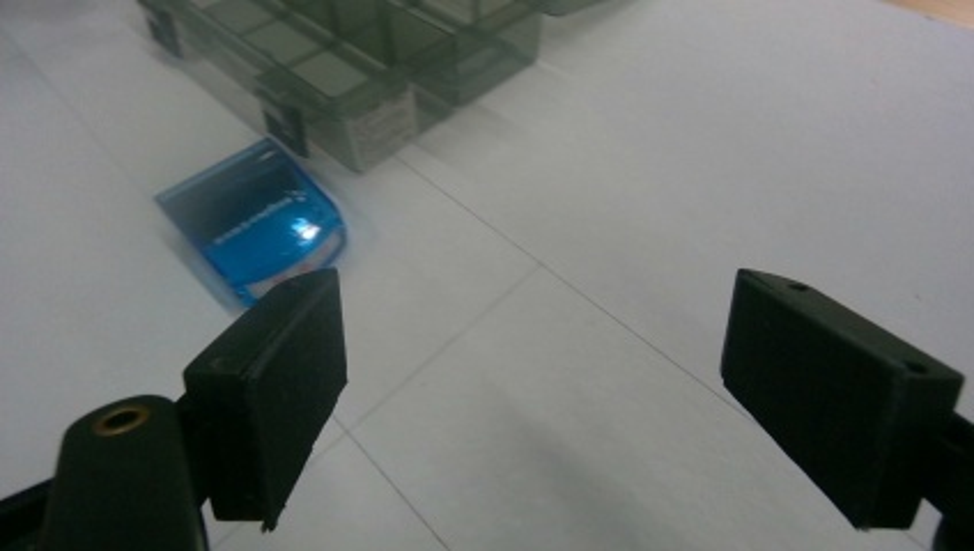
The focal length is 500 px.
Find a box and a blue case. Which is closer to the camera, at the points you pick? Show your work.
Box: at (345, 70), depth ≈ 26.8 cm
Blue case: at (258, 226), depth ≈ 18.2 cm
Depths: 18.2 < 26.8
Closer: blue case
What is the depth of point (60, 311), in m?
0.18
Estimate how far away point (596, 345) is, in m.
0.18
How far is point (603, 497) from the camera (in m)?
0.15
